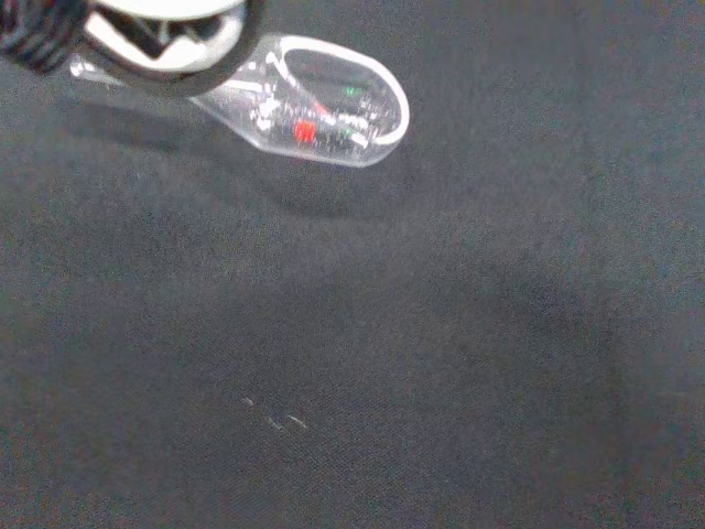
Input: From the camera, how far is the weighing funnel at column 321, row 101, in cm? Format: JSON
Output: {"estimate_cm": 22.2}
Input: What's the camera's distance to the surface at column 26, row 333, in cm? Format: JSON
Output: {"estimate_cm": 18.6}
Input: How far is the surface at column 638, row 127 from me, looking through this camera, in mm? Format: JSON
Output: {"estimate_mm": 265}
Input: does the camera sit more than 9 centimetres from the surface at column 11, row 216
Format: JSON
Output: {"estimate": true}
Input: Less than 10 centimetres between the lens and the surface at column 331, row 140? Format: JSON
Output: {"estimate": false}
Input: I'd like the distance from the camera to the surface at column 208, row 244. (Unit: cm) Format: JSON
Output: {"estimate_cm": 20.8}
